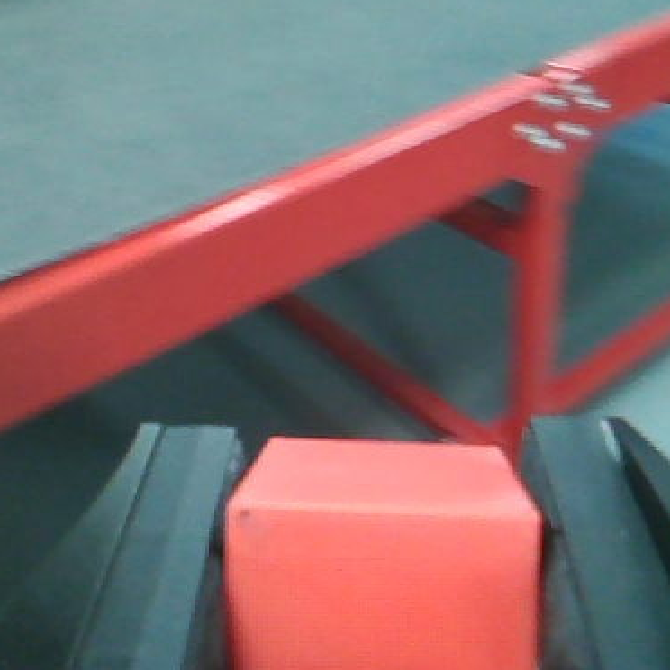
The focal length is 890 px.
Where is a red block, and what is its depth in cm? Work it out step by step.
Pixel: (380, 593)
Edge pixels: (226, 569), (541, 569)
Size in pixels = 541 - 226 = 315 px
Actual size: about 3.4 cm
Distance = focal length * actual size / size in pixels = 890 * 3.4 / 315 = 9.6 cm
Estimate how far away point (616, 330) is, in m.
1.737
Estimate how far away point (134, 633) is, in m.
0.080
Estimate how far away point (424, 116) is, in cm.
86.0
